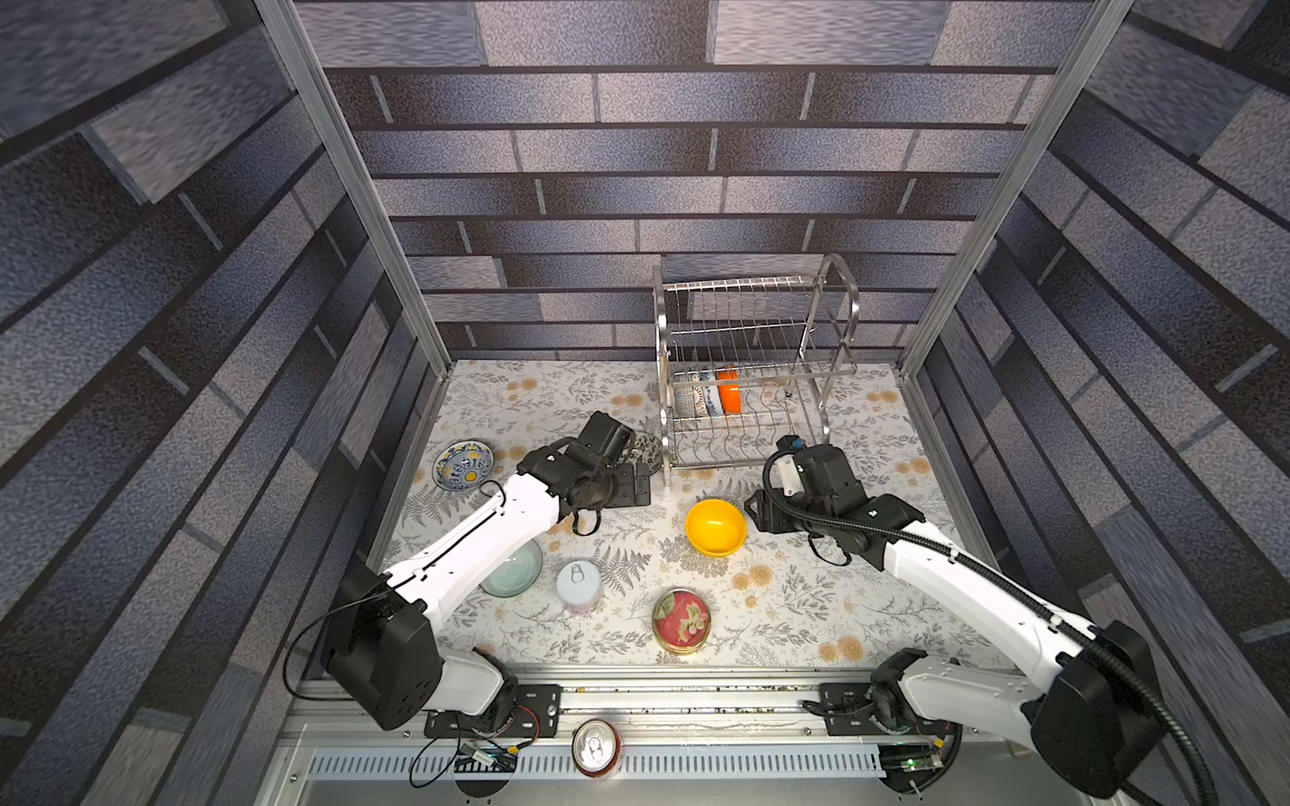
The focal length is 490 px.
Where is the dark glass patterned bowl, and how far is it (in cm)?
(686, 395), 100.6 cm
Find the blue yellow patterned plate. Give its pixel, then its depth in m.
(463, 467), 1.028 m
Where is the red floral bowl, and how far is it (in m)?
(682, 620), 0.806 m
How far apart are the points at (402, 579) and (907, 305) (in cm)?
115.9
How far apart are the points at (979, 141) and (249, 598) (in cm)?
137.0
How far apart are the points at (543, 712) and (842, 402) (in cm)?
89.1
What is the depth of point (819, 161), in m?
0.905
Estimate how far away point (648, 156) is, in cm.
89.2
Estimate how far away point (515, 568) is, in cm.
88.7
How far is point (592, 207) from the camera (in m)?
0.961
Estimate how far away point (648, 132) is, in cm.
86.1
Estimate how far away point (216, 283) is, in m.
0.613
